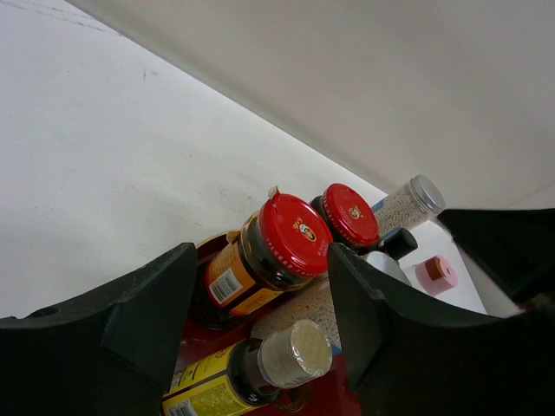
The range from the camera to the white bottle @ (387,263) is 10.2 in.
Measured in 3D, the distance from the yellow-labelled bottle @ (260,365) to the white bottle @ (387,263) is 5.2 in.
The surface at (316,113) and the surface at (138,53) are 12.4 in apart.
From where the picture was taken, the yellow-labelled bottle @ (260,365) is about 7.0 in away.
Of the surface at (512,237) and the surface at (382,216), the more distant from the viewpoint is the surface at (382,216).
